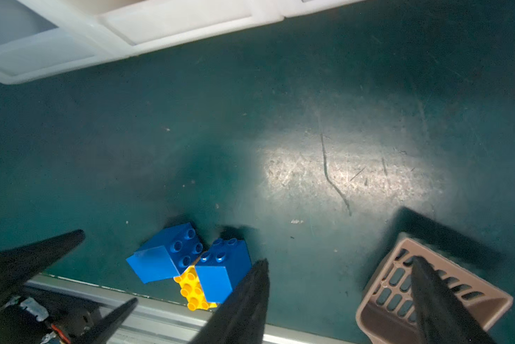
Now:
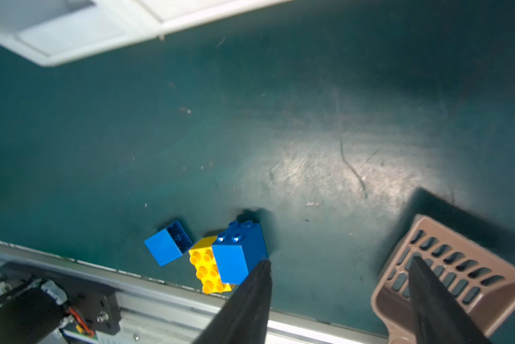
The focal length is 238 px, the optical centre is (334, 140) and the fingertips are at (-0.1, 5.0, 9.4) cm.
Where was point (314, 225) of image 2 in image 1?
[299, 242]
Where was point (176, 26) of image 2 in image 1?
[150, 48]
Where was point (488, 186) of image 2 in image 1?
[469, 204]
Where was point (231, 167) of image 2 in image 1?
[214, 185]
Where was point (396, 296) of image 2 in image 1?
[381, 310]
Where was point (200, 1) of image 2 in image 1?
[173, 25]
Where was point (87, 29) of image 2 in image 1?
[53, 51]
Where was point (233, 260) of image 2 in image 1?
[217, 280]
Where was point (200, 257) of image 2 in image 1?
[184, 275]
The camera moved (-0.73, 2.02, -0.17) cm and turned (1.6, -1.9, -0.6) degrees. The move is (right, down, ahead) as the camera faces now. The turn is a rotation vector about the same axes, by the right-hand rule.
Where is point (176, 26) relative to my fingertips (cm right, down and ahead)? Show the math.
Same point in image 1: (150, 48)
Lens distortion: small
Corrected for the turn = (150, 48) rotated by (-1.6, 1.9, 0.6) degrees = (165, 56)
Disparity in y = 56 - 26 = 30 px
Pixels from centre = 56 - 140 = -84 px
Depth = (focal length * move down - pixels from centre * move ahead) / disparity = (238 * 2.02 - (-84) * (-0.17)) / 30 = (480.76 - 14.28) / 30 = 466.48 / 30 = 15.5 cm
Right of the camera ≈ -10.3 cm
Down from the camera ≈ -7.0 cm
Offset = (right, down, depth) - fingertips = (-10.3, -7.0, 15.5) - (-0.1, 5.0, 9.4) = (-10.2, -12.0, 6.1) cm
Between the fingers? no
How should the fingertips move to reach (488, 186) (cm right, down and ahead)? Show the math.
Same point in image 1: (469, 204)
Lens distortion: small
Corrected for the turn = (469, 204) rotated by (-1.6, 1.9, 0.6) degrees = (480, 214)
Disparity in y = 214 - 186 = 28 px
Pixels from centre = 214 - 140 = 74 px
Depth = (focal length * move down - pixels from centre * move ahead) / disparity = (238 * 2.02 - 74 * (-0.17)) / 28 = (480.76 - (-12.58)) / 28 = 493.34 / 28 = 17.6 cm
Right of the camera ≈ 11.5 cm
Down from the camera ≈ 3.2 cm
Offset = (right, down, depth) - fingertips = (11.5, 3.2, 17.6) - (-0.1, 5.0, 9.4) = (11.6, -1.8, 8.2) cm
Between the fingers? no
